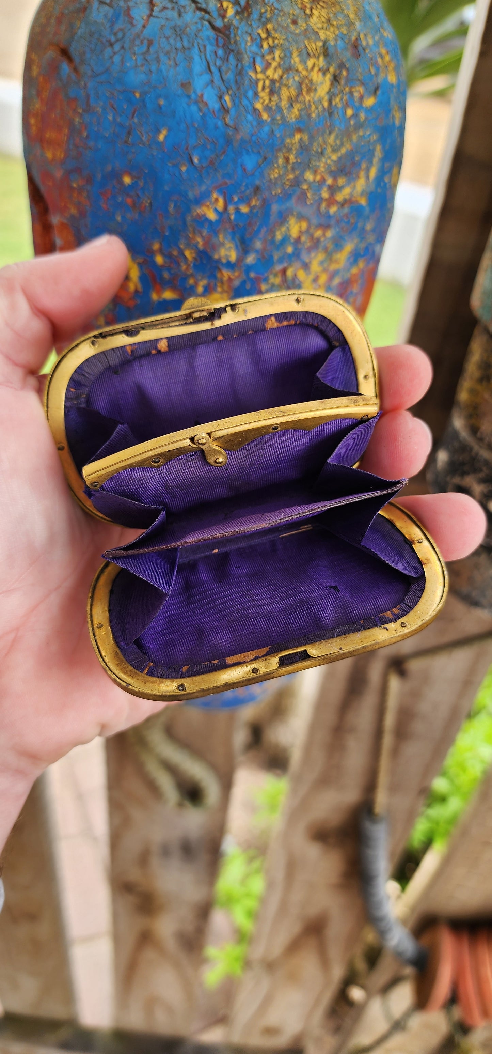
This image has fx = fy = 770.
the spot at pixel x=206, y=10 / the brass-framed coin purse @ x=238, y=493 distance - 4.0 inches.
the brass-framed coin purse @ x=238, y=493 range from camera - 7.4 inches.
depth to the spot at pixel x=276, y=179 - 6.6 inches.
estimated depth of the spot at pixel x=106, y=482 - 6.5 inches.
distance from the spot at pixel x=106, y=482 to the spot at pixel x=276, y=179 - 3.0 inches.
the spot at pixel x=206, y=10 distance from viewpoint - 6.3 inches.
